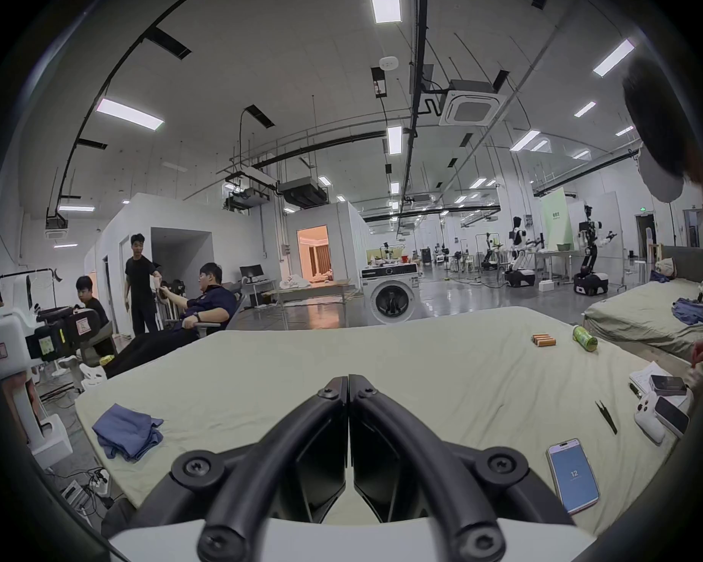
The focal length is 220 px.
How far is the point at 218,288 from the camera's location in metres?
1.676

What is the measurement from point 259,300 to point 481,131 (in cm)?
970.0

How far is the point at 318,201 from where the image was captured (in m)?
6.919

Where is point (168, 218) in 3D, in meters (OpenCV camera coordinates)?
(-4.289, -1.494, 3.731)

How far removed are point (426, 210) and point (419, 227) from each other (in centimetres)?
77.5

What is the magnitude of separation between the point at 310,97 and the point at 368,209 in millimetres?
5156

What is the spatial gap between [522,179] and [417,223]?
4.309 m

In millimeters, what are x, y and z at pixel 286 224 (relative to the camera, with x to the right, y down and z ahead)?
(-2362, -2072, 7473)

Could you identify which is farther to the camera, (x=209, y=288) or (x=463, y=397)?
(x=209, y=288)

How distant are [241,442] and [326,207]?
24.760 feet

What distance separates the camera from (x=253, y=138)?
5417 millimetres

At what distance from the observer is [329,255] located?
7.430 m

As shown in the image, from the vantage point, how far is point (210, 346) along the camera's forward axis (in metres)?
1.023

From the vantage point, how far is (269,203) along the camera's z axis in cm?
682.6

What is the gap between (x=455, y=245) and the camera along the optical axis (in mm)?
7545

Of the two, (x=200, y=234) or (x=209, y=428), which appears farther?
(x=200, y=234)

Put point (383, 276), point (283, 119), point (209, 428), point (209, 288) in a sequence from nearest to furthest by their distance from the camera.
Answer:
point (209, 428) → point (209, 288) → point (383, 276) → point (283, 119)

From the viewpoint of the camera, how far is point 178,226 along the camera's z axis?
158.66 inches

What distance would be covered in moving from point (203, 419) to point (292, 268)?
7467mm

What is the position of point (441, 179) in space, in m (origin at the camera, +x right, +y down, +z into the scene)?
(3.764, -4.266, 7.966)

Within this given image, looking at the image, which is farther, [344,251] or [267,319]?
[344,251]

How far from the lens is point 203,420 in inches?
16.06

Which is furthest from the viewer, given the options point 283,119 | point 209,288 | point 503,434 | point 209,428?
point 283,119
